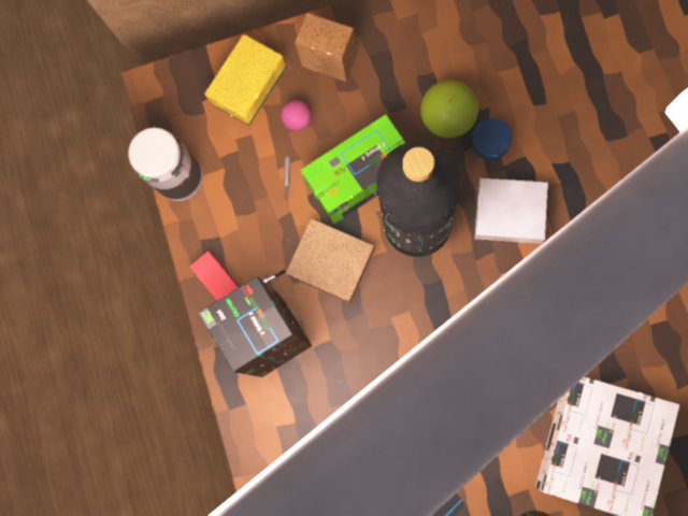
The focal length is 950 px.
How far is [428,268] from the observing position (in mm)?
1215

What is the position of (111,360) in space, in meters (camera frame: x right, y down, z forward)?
(-0.503, 0.222, 2.051)

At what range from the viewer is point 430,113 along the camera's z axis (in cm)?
118.8

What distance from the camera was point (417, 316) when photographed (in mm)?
1206

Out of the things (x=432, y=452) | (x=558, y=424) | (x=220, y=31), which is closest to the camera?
(x=432, y=452)

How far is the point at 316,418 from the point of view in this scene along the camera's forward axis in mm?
1196

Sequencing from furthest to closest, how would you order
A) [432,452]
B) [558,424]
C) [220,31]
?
[220,31] → [558,424] → [432,452]

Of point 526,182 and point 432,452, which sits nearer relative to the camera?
point 432,452

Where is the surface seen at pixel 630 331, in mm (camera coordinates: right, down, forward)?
(161, 41, 533)

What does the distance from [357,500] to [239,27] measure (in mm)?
1149

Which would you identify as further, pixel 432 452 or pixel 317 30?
pixel 317 30

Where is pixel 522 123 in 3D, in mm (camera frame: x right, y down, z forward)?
(233, -176, 1235)

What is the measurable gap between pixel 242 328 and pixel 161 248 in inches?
43.42

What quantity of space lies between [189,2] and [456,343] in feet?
3.264

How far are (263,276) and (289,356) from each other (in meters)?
0.115

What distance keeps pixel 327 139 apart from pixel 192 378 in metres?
0.934

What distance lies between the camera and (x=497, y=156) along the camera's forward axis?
121.3 cm

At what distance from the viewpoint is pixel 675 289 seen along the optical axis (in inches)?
21.44

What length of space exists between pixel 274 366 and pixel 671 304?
0.501 meters

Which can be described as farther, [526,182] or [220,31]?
[220,31]

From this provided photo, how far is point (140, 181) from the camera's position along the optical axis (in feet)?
6.919

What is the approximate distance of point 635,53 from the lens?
48.75 inches

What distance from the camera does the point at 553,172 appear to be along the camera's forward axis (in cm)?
122.2
